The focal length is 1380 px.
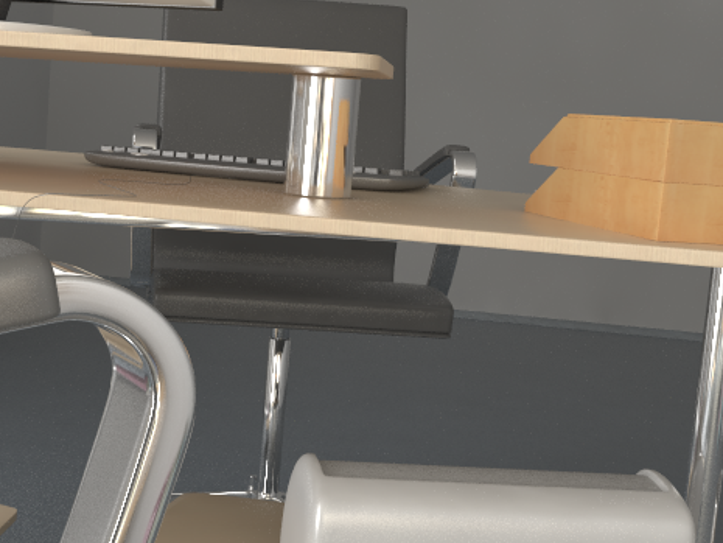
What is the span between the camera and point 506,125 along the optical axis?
19.2 feet

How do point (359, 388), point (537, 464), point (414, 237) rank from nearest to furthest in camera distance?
point (414, 237) < point (537, 464) < point (359, 388)

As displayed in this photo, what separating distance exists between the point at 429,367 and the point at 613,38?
1.85 metres

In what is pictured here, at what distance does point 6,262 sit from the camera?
1.29 feet

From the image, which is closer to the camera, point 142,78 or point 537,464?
point 537,464

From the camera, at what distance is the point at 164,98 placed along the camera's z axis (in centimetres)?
264

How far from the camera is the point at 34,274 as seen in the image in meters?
0.40

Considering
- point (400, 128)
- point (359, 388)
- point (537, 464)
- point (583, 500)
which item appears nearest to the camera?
point (583, 500)

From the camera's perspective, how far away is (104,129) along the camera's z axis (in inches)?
235

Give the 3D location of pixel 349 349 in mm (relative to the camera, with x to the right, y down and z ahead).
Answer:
(-46, 274, 4894)

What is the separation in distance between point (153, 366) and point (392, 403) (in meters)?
3.64

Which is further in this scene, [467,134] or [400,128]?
[467,134]

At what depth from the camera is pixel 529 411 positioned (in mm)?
4119

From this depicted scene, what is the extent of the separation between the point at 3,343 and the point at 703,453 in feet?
10.3

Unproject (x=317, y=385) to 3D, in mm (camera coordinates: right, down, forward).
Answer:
(-134, 346, 4214)

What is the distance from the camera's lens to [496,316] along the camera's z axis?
19.4 feet

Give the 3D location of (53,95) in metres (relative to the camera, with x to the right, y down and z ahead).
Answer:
(-1.35, -0.77, 5.96)

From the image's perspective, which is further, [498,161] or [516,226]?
[498,161]

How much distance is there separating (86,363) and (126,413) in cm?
385

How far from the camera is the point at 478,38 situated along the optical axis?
581 cm

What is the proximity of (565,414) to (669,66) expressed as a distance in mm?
2164

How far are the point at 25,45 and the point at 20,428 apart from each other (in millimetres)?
2148

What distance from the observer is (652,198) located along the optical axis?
1.37 m
